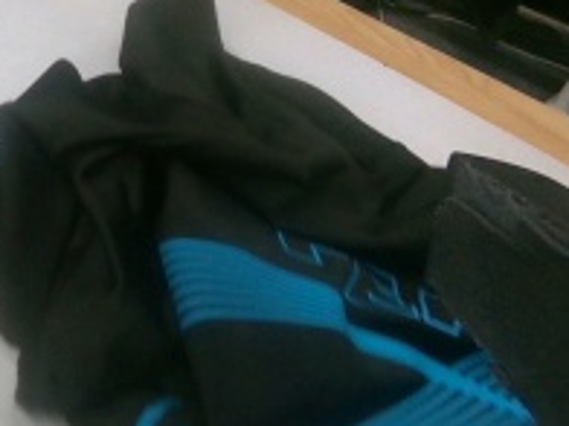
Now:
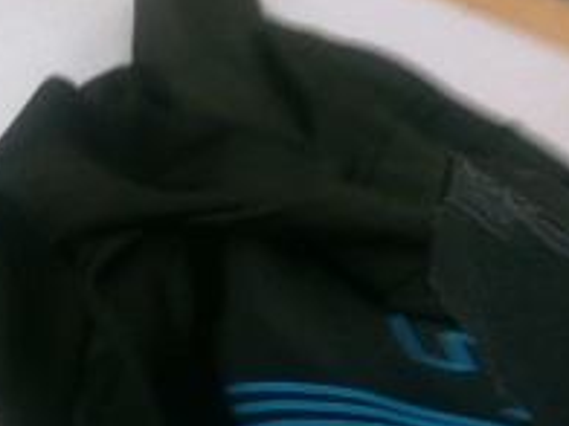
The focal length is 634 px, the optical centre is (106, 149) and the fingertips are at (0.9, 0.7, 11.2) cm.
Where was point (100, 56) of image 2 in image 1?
[94, 66]
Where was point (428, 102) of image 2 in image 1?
[334, 121]
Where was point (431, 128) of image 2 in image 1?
[327, 129]
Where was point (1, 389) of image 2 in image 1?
[8, 261]
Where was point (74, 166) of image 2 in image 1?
[72, 110]
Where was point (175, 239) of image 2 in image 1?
[136, 157]
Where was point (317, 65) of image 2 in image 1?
[253, 83]
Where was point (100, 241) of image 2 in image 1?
[85, 158]
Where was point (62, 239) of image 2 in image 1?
[61, 151]
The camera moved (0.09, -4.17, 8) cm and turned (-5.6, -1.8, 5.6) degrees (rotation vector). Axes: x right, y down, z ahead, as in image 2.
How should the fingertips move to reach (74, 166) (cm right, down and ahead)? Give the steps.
Match in image 1: (72, 110)
Lens distortion: small
Corrected for the turn = (72, 110) rotated by (5.6, 1.8, -5.6) degrees = (85, 50)
Shift in y = 50 - 166 = -116 px
Pixels from centre = 50 - 149 = -99 px
Depth = (focal length * move down - pixels from centre * move ahead) / shift = (634 * (-4.17) - (-99) * 8) / (-116) = (-2643.78 - (-792)) / (-116) = -1851.78 / (-116) = 16.0 cm
Right of the camera = (x - centre x) * depth / focal length = (74 - 106) * 16.0 / 634 = -0.8 cm
Down from the camera = (y - centre y) * depth / focal length = (166 - 149) * 16.0 / 634 = 0.4 cm
From the fingertips = (right, down, depth) - fingertips = (-0.8, 0.4, 16.0) - (0.9, 0.7, 11.2) = (-1.7, -0.3, 4.8) cm
Would the fingertips close on that exact spot? no
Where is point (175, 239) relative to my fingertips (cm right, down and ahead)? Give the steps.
Match in image 1: (136, 157)
Lens distortion: small
Corrected for the turn = (136, 157) rotated by (5.6, 1.8, -5.6) degrees = (154, 91)
Shift in y = 91 - 239 = -148 px
Pixels from centre = 91 - 149 = -58 px
Depth = (focal length * move down - pixels from centre * move ahead) / shift = (634 * (-4.17) - (-58) * 8) / (-148) = (-2643.78 - (-464)) / (-148) = -2179.78 / (-148) = 14.7 cm
Right of the camera = (x - centre x) * depth / focal length = (175 - 106) * 14.7 / 634 = 1.6 cm
Down from the camera = (y - centre y) * depth / focal length = (239 - 149) * 14.7 / 634 = 2.1 cm
From the fingertips = (right, down, depth) - fingertips = (1.6, 2.1, 14.7) - (0.9, 0.7, 11.2) = (0.7, 1.4, 3.5) cm
Would the fingertips close on that exact spot? no
